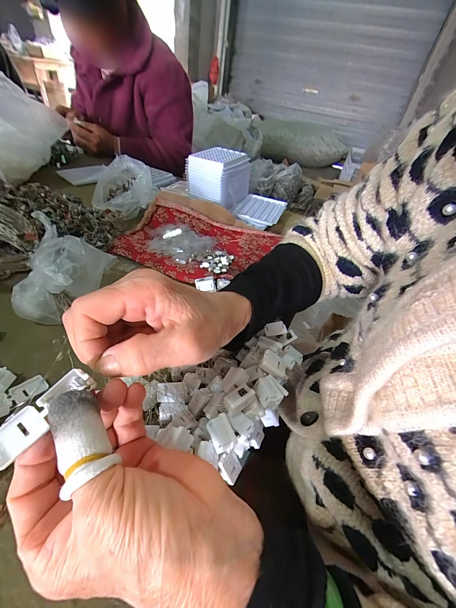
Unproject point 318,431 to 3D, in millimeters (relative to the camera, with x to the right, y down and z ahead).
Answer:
(94, 132, 273)

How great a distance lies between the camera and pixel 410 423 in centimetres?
14.9

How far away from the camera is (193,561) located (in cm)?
11.2

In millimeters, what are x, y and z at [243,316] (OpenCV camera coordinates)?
(13, 10, 213)

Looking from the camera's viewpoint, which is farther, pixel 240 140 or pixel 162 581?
pixel 240 140

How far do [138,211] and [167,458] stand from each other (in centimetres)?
48.5

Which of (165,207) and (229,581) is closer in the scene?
(229,581)

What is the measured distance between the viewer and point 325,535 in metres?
0.25

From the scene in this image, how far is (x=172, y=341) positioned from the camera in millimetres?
153

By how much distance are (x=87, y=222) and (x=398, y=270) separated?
479mm

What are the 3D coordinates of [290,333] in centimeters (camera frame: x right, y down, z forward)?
(7.4, 3.4, 30.9)

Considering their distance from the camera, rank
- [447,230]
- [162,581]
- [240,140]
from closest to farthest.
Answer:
[162,581] → [447,230] → [240,140]

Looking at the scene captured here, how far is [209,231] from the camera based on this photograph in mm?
517

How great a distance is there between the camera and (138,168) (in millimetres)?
552

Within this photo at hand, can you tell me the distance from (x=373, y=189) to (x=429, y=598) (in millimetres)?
337

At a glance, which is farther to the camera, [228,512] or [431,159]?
[431,159]

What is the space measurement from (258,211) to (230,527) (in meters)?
0.57

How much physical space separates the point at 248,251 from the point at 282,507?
0.39 meters

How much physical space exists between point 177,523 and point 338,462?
20.0cm

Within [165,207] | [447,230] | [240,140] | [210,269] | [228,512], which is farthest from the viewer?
[240,140]

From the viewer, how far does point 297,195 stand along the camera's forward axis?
168.4 centimetres

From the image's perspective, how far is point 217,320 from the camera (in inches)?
7.07

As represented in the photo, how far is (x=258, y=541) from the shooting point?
0.14 meters
